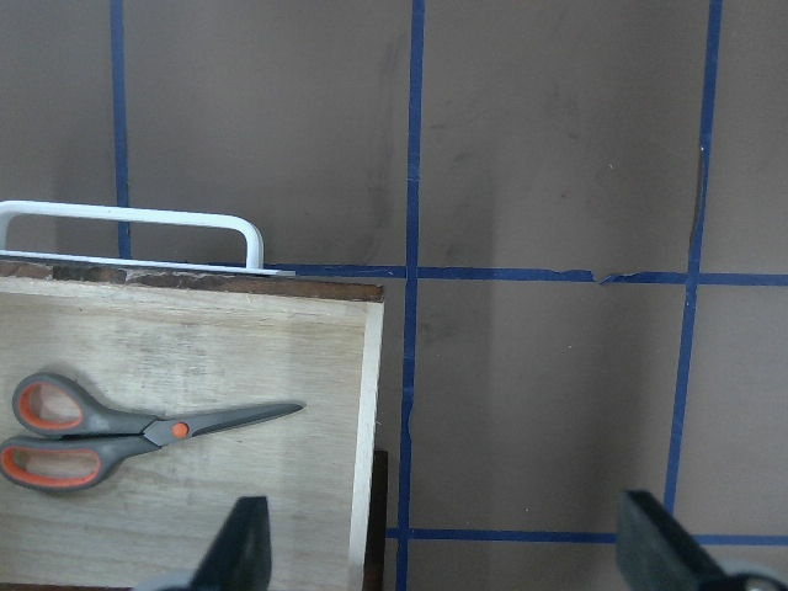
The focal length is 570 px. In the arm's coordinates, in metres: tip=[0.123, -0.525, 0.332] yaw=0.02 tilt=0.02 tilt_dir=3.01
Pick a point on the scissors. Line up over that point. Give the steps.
Scissors: pixel (91, 437)
Spot straight below the gripper: (419, 328)
Error right in the picture ~ -0.214 m
Error up in the picture ~ -0.048 m
Picture right, in the arm's axes = (cos(yaw), sin(yaw)) = (cos(0.02), sin(0.02)) = (1.000, 0.020)
Picture up, in the arm's axes = (-sin(yaw), cos(yaw)) = (-0.020, 1.000)
Move = error right * picture right + error up * picture up = -0.214 * (1.000, 0.020) + (-0.048) * (-0.020, 1.000) = (-0.213, -0.052) m
New position = tip + move = (0.123, -0.525) + (-0.213, -0.052) = (-0.090, -0.577) m
Length of the move = sqrt((-0.213)**2 + (-0.052)**2) = 0.219 m
Already lined up (within 0.02 m)? 0.219 >= 0.02, so no
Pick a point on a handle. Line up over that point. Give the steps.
Handle: pixel (42, 464)
Spot straight below the gripper: (419, 328)
Error right in the picture ~ -0.247 m
Error up in the picture ~ -0.065 m
Picture right, in the arm's axes = (cos(yaw), sin(yaw)) = (cos(0.02), sin(0.02)) = (1.000, 0.020)
Picture up, in the arm's axes = (-sin(yaw), cos(yaw)) = (-0.020, 1.000)
Move = error right * picture right + error up * picture up = -0.247 * (1.000, 0.020) + (-0.065) * (-0.020, 1.000) = (-0.246, -0.070) m
New position = tip + move = (0.123, -0.525) + (-0.246, -0.070) = (-0.123, -0.595) m
Length of the move = sqrt((-0.246)**2 + (-0.070)**2) = 0.256 m
Already lined up (within 0.02 m)? 0.256 >= 0.02, so no
